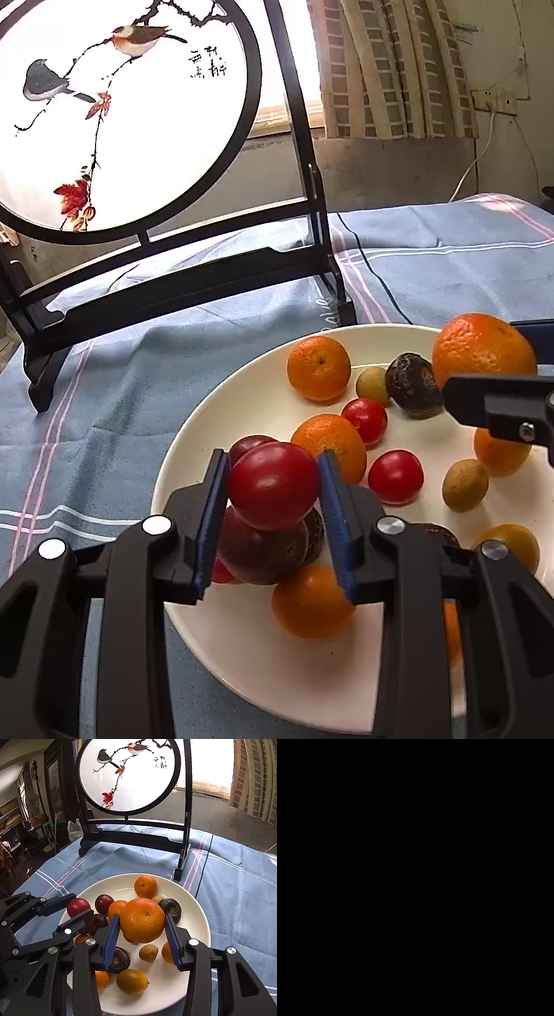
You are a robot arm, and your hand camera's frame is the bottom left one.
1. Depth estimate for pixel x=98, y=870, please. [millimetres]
roughly 351 millimetres
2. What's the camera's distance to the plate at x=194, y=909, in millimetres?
roughly 201 millimetres
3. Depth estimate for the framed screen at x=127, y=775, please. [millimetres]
roughly 256 millimetres
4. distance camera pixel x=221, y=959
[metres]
roughly 0.058 metres
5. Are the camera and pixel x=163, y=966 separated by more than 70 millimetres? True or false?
true
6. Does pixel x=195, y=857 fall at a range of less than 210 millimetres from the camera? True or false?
false
